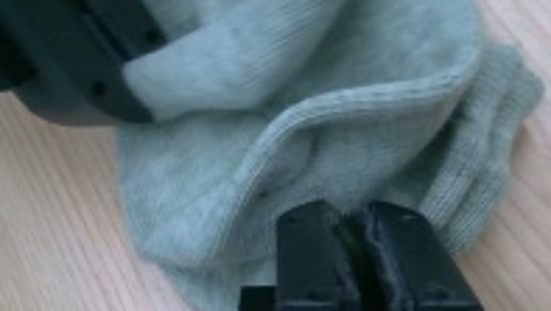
camera range to point (518, 9) (metres): 0.125
point (412, 110) range from camera (metres): 0.086
point (398, 169) z-depth (metres): 0.094
range to point (524, 231) (metres): 0.108
